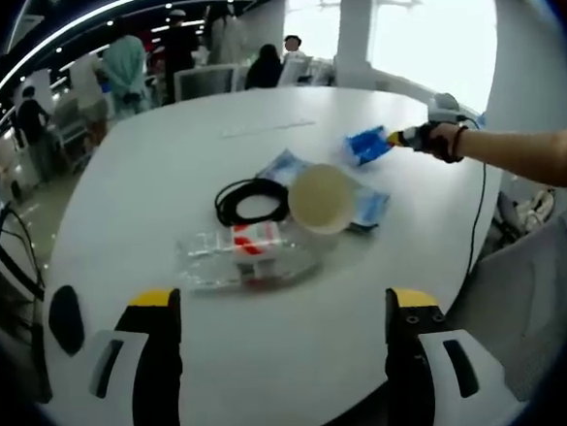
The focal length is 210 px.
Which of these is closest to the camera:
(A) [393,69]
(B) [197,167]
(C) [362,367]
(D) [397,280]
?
(C) [362,367]

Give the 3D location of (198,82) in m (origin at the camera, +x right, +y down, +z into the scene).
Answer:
(-0.538, -0.813, 1.023)

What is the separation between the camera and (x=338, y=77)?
1234 millimetres

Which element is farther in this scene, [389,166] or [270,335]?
[389,166]

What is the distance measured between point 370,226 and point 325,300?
0.119m

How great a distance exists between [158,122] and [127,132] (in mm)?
136

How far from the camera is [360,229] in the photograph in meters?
0.282

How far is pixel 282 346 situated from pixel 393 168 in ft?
1.400

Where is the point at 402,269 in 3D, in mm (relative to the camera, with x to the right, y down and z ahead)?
(158, 76, 233)

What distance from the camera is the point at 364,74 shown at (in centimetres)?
130.9

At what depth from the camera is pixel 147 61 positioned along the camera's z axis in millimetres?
1818

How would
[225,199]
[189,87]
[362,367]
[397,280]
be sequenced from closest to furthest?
1. [362,367]
2. [397,280]
3. [225,199]
4. [189,87]

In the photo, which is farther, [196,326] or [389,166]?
[389,166]

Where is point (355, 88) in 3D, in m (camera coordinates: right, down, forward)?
(0.570, -0.969, 1.333)

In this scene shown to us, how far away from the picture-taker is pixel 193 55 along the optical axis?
174.2 cm

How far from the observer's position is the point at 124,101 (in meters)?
1.223

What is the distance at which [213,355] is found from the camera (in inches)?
6.12

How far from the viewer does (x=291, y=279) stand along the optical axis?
0.225 metres

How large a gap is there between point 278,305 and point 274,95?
3.089 feet

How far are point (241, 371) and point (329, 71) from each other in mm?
2784

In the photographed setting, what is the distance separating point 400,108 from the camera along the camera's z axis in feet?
3.254

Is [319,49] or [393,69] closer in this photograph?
[393,69]

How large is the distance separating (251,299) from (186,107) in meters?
0.875
